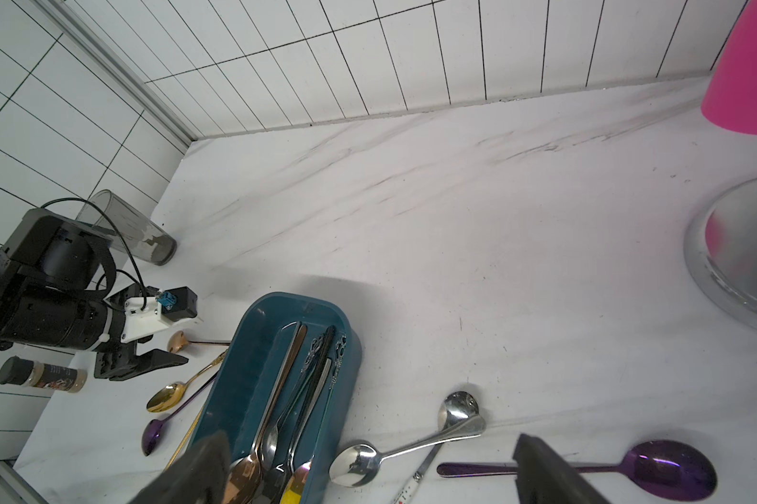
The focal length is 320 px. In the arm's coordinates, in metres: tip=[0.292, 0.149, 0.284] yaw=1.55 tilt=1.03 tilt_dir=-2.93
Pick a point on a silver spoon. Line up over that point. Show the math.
Silver spoon: at (358, 461)
Spot straight below the gripper: (467, 467)
Offset right in the image ~ -0.107 m
Offset up in the image ~ 0.004 m
Image right, in the arm's axes = (cos(yaw), sin(yaw)) = (cos(1.55), sin(1.55)) = (0.021, 1.000)
Image up, in the arm's axes = (-sin(yaw), cos(yaw)) = (-1.000, 0.021)
Move = offset right * image right + offset up * image up = -0.107 * (0.021, 1.000) + 0.004 * (-1.000, 0.021) = (-0.006, -0.107) m
Target = tip + move = (0.292, 0.149) + (-0.006, -0.107) = (0.286, 0.042) m
Distance to move = sqrt((-0.006)**2 + (-0.107)**2) = 0.107 m
Lined up to begin with (within 0.02 m)? 0.107 >= 0.02, so no
